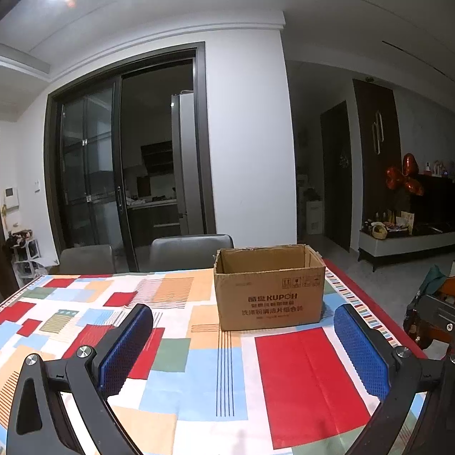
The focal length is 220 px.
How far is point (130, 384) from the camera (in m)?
0.314
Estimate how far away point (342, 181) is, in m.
2.819
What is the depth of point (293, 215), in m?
1.585
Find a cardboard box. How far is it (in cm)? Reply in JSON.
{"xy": [268, 287], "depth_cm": 43.9}
